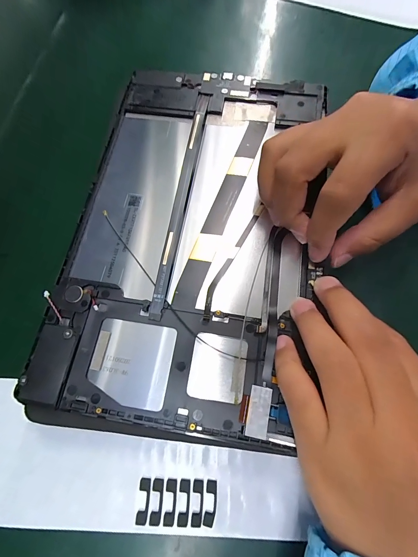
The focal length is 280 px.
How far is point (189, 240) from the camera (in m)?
0.160
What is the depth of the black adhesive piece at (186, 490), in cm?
14.2
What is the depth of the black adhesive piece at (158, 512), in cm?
14.3
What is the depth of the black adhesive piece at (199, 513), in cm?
14.3
